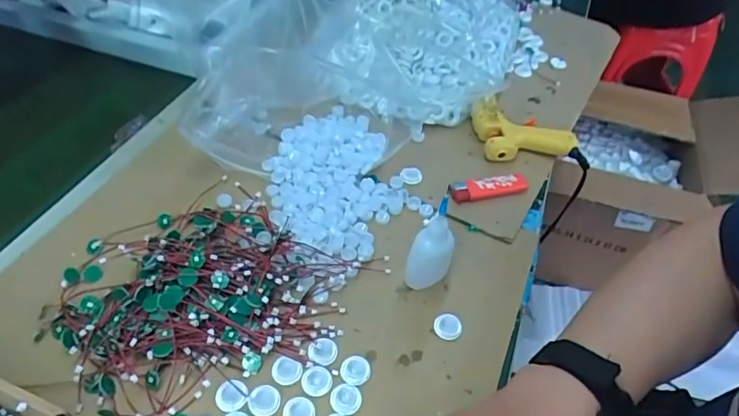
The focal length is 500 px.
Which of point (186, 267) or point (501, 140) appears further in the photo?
point (501, 140)

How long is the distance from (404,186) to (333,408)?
0.767 feet

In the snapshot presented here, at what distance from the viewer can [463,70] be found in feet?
1.981

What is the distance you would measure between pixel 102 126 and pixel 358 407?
0.438 meters

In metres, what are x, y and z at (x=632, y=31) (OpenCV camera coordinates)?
(0.672, -0.452, 1.285)

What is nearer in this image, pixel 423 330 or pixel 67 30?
pixel 423 330

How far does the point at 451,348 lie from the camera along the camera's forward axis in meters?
0.413

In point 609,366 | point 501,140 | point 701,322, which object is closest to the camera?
point 609,366

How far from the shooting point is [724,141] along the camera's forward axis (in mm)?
1141

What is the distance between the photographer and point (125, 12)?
0.600 meters

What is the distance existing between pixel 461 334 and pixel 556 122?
35.1 centimetres

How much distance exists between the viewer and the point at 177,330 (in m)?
0.383

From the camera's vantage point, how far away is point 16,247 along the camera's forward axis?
0.453 metres

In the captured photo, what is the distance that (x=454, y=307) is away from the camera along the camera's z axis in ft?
1.427

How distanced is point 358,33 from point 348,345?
34.5cm

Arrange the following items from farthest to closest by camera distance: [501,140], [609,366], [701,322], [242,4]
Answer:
1. [242,4]
2. [501,140]
3. [701,322]
4. [609,366]

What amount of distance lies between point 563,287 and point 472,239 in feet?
2.980

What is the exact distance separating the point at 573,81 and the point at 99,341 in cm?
63.8

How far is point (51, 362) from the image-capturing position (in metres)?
0.384

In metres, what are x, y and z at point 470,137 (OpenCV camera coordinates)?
(0.116, -0.081, 0.577)

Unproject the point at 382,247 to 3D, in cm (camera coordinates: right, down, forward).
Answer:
(1.2, 3.7, 47.4)

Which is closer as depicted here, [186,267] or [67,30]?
[186,267]

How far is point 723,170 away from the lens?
1076 millimetres
